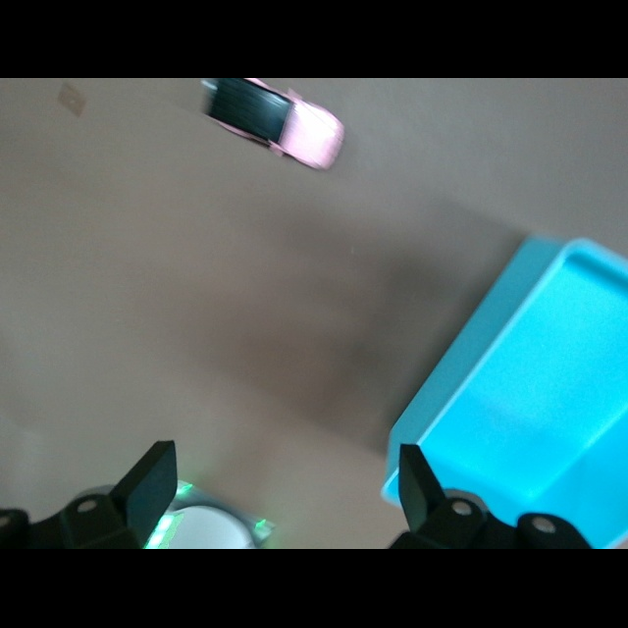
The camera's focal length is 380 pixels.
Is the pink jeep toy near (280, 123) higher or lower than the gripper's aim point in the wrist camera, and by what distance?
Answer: 23 cm up
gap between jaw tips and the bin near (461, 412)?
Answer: 38 cm
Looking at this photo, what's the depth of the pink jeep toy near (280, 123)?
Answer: 39 cm
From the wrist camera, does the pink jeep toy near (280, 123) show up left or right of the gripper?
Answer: left
